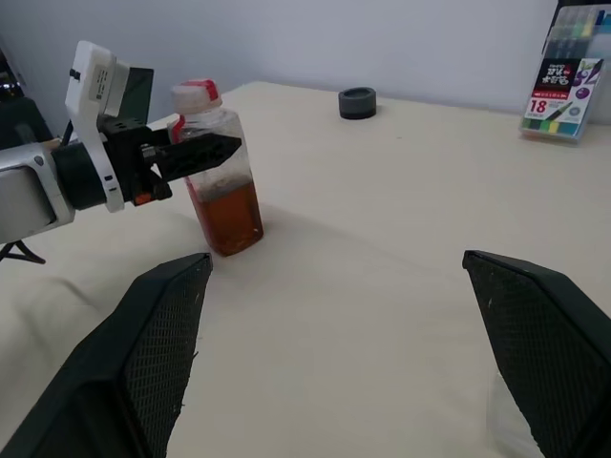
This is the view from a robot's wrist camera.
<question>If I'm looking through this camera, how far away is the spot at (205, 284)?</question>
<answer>~0.099 m</answer>
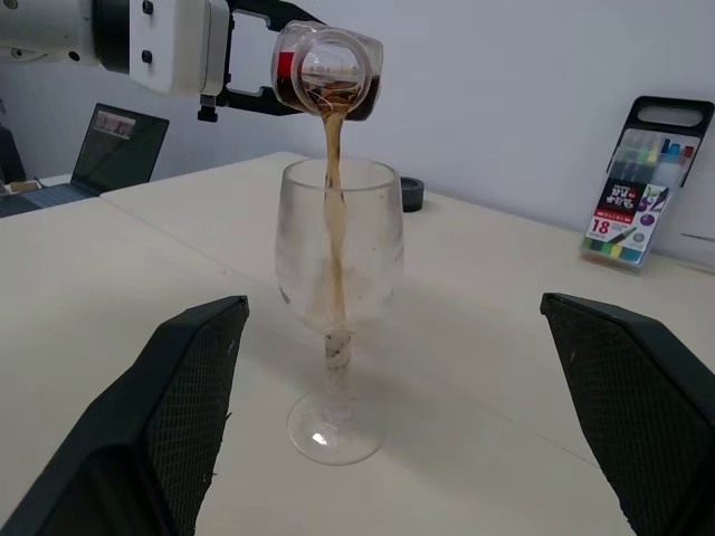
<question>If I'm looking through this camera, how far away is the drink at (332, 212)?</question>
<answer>~0.185 m</answer>
